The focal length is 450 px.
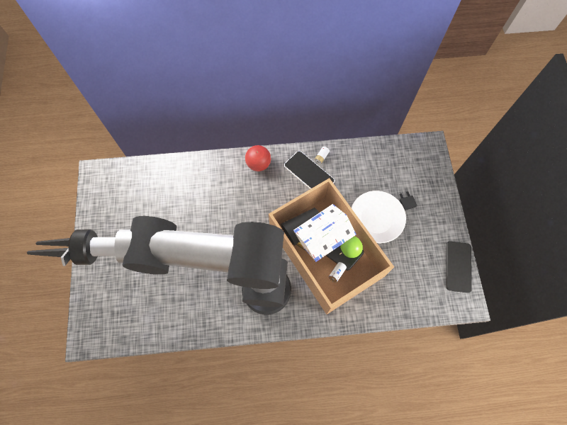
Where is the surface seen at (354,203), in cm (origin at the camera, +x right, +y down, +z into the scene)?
(21.2, -2.6, 133.6)

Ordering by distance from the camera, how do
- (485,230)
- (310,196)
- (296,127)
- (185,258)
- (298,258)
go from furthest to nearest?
1. (296,127)
2. (485,230)
3. (310,196)
4. (298,258)
5. (185,258)

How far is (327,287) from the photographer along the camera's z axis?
1268mm

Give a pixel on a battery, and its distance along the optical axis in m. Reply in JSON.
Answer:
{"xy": [337, 272], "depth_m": 1.175}

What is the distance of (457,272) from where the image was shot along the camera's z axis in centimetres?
127.9

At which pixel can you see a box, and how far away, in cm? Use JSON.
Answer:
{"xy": [324, 232], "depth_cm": 114.5}

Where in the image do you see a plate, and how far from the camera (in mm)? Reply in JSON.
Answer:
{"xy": [380, 215], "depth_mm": 1342}

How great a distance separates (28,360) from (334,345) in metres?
1.283

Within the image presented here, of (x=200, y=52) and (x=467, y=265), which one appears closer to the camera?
(x=467, y=265)

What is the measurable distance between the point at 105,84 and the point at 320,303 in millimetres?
983

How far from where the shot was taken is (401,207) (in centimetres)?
133.2

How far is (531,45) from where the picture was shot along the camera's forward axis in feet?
8.031

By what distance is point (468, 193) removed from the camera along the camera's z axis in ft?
5.601

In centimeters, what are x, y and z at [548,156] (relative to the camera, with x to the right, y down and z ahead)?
(71.4, -15.2, 121.3)

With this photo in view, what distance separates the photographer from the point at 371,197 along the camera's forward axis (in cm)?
135.1

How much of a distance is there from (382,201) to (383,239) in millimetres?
123

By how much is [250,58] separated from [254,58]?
11 mm

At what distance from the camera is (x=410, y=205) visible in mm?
1344

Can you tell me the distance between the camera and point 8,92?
2.337m

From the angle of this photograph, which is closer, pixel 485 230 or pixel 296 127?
pixel 485 230
